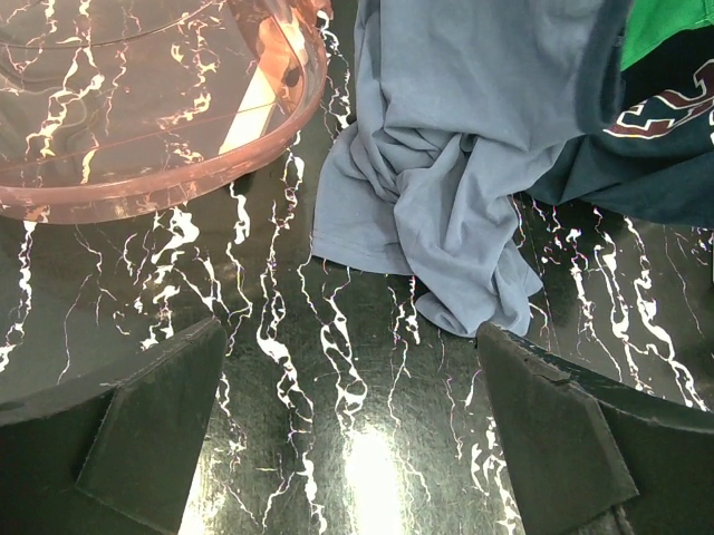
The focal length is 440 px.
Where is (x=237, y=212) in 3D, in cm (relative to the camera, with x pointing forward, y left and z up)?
(41.1, 11.5, 5.6)

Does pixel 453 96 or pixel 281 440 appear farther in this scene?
pixel 453 96

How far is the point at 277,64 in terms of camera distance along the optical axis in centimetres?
44.0

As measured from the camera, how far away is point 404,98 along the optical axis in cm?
38.7

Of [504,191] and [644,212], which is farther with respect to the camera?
[644,212]

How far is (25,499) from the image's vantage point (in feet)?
0.208

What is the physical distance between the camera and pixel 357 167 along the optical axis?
0.428m

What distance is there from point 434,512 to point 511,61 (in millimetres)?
363

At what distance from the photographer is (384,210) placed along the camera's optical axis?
1.405 feet

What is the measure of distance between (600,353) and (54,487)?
0.455 meters

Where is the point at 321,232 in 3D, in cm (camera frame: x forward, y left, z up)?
(41.1, 3.5, 3.7)

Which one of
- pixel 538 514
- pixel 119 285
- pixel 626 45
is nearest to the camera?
pixel 538 514

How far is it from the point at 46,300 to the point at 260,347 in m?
0.177

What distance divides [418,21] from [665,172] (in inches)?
10.18

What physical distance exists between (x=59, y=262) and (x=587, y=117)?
0.439m

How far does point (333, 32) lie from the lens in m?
0.527

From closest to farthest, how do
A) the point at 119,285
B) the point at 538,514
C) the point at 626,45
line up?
the point at 538,514 → the point at 626,45 → the point at 119,285

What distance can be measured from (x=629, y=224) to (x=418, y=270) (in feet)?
0.934

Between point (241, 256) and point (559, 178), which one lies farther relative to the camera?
point (559, 178)

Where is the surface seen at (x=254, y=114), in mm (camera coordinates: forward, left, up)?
(436, 104, 158)

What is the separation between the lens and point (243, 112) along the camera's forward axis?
1.444ft

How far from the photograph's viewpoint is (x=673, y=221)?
0.410 meters

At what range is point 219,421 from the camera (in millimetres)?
339
